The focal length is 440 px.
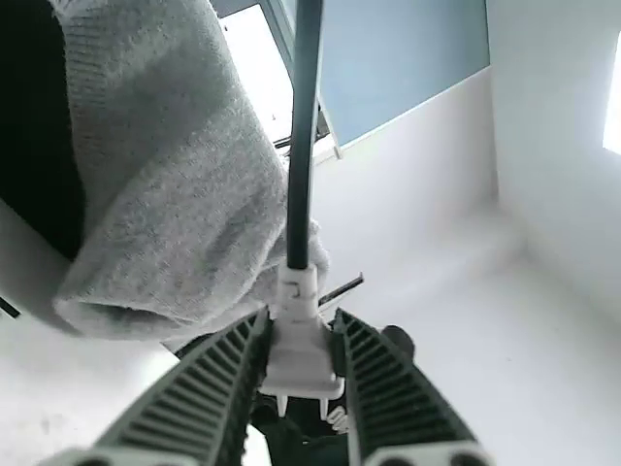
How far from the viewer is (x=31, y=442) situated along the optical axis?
281 mm

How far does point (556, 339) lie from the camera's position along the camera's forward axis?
298.5 cm

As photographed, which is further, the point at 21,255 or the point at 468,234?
the point at 468,234

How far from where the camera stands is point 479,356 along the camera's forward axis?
10.318 feet

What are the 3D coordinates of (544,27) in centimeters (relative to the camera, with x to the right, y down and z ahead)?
(113.5, -100.8, 212.9)

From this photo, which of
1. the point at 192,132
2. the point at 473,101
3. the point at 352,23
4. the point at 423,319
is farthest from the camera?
the point at 423,319

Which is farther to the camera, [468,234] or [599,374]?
[468,234]

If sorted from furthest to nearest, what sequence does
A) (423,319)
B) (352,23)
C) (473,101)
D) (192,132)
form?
(423,319) → (473,101) → (352,23) → (192,132)

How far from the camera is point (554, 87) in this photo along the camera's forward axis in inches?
89.48

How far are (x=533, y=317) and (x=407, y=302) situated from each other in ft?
3.043

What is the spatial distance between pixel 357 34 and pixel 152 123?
2194mm

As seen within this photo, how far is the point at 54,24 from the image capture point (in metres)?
0.341

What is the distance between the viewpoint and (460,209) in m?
3.466

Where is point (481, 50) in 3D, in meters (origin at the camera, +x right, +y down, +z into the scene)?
(1.005, -1.085, 2.589)

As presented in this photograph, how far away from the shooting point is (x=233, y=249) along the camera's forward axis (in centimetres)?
40.9

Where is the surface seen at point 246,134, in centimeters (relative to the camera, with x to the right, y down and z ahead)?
(-5.7, -9.0, 38.9)

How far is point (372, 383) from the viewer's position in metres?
0.097

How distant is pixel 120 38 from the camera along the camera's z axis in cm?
35.0

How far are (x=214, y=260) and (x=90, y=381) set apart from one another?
14.6cm

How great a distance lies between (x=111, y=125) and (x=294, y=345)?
1.067 feet

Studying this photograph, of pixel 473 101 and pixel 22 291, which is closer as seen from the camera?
pixel 22 291

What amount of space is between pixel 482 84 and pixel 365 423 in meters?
3.102

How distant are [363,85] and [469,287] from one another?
6.299 feet
